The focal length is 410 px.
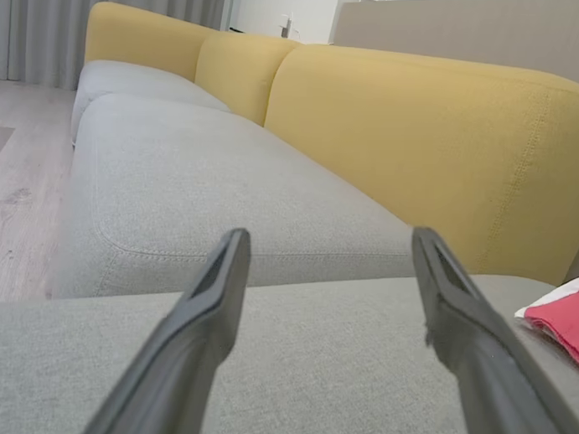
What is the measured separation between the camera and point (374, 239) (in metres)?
0.646

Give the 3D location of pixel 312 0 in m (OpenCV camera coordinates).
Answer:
(0.110, -1.045, 1.942)

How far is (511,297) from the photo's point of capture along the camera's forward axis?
50.1 centimetres

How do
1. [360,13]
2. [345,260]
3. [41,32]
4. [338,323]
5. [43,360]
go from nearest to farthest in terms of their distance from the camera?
[43,360]
[338,323]
[345,260]
[360,13]
[41,32]

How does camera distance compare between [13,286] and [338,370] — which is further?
[13,286]

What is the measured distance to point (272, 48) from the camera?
5.301ft

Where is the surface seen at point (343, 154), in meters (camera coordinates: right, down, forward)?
(0.143, -0.165, 1.075)

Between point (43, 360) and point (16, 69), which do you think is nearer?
point (43, 360)

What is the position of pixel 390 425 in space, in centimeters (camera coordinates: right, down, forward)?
(6.3, 12.9, 24.8)

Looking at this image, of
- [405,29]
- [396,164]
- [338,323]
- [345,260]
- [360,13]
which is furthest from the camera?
[360,13]

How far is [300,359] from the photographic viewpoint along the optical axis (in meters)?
0.290

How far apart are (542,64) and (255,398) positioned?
102.0cm

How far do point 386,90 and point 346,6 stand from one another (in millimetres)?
954

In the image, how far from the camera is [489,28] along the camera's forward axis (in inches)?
41.26

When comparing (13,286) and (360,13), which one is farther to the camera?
(360,13)

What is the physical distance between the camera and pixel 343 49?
1245mm

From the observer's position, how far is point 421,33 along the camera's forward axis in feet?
4.220

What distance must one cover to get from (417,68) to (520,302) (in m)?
0.602

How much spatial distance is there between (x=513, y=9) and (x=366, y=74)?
0.414 m

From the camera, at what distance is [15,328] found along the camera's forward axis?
27.2 centimetres

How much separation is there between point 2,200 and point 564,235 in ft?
4.727

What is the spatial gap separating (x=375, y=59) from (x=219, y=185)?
63.6 cm

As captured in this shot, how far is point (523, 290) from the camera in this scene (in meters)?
0.543
